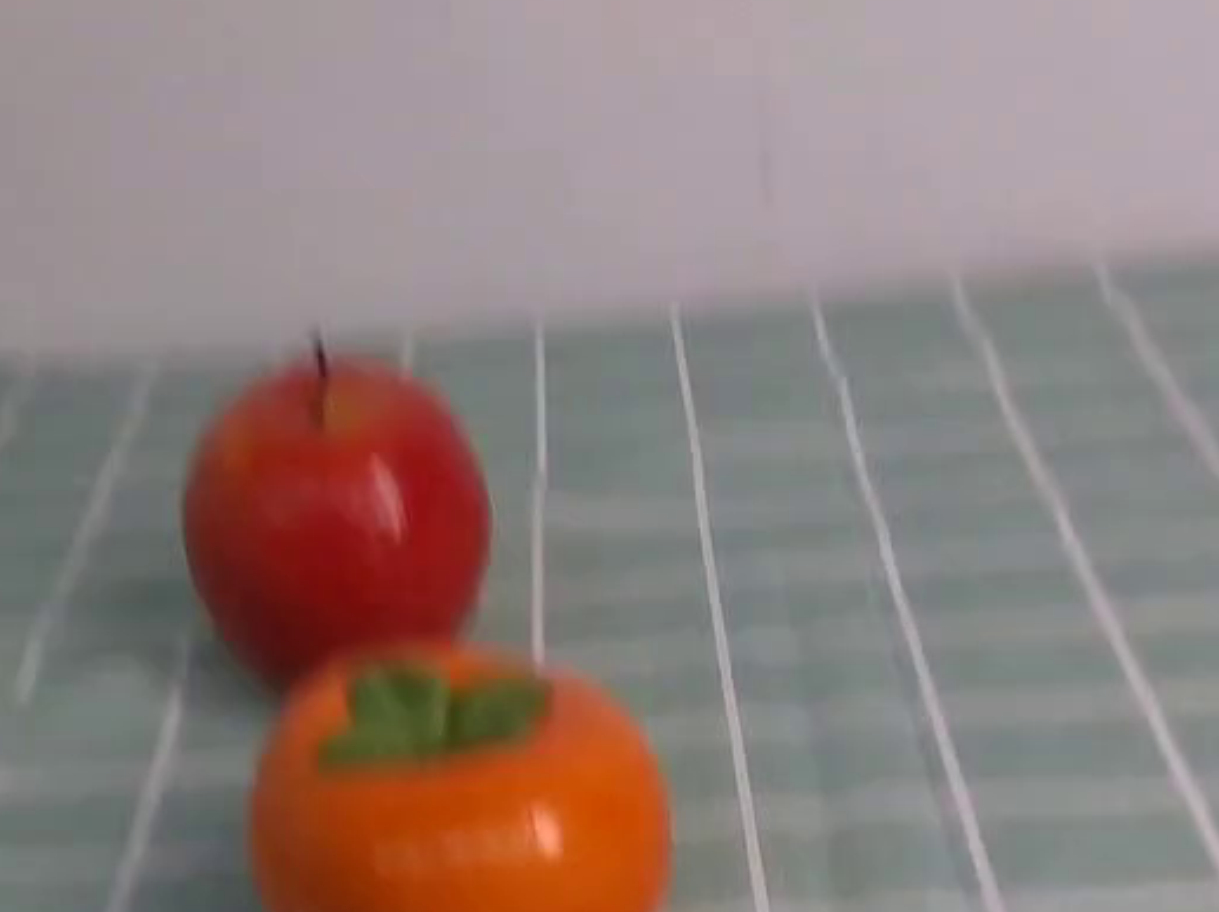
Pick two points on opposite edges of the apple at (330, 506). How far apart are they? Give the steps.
Physical size ≈ 7.7 cm
Opposite edges: (183, 551), (477, 463)
Size in pixels = √((477 - 183)² + (551 - 463)²) = 307 px
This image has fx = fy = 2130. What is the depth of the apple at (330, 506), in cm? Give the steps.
Distance = focal length × physical size / size in pixels = 2130 × 7.7 / 307 = 53.4 cm
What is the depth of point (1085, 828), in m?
0.454
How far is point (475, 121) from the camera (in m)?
0.760
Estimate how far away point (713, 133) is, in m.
0.756
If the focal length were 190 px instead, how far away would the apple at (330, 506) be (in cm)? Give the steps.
Distance = focal length × physical size / size in pixels = 190 × 7.7 / 307 = 4.8 cm
